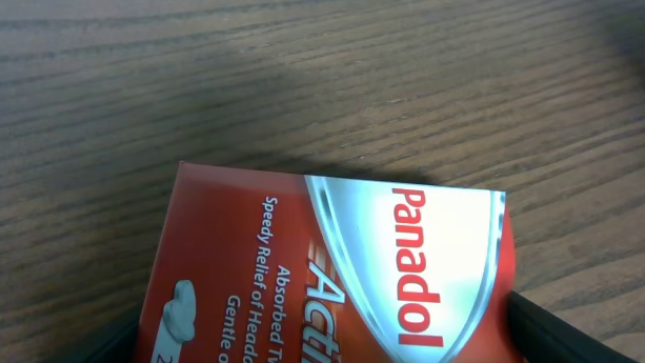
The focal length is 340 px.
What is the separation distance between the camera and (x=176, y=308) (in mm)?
74

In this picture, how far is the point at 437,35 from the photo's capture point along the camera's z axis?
15.8 cm

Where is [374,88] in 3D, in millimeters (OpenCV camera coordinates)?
(21, -38, 142)

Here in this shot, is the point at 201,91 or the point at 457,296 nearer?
the point at 457,296

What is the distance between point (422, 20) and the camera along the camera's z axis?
16.2cm

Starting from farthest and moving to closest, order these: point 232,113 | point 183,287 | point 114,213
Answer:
1. point 232,113
2. point 114,213
3. point 183,287

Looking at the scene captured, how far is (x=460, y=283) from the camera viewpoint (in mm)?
78

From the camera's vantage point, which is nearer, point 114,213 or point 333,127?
point 114,213

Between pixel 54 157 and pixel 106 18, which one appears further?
pixel 106 18

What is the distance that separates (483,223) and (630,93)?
0.133 metres

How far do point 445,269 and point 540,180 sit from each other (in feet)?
0.257

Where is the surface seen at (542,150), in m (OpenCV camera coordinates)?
(0.088, -0.012, 0.136)

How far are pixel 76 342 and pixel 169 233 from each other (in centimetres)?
4.8

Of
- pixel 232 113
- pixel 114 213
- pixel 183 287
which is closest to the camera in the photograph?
pixel 183 287

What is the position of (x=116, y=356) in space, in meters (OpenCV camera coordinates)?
(-0.043, 0.037, 0.071)

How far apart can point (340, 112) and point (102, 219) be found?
0.299 feet

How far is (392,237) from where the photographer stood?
81 millimetres

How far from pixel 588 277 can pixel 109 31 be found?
206 millimetres

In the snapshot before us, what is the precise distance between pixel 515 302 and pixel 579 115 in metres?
0.110

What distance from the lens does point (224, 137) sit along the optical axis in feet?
0.414

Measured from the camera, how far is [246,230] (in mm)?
81

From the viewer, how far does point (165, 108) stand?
0.423 ft

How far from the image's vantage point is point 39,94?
127mm
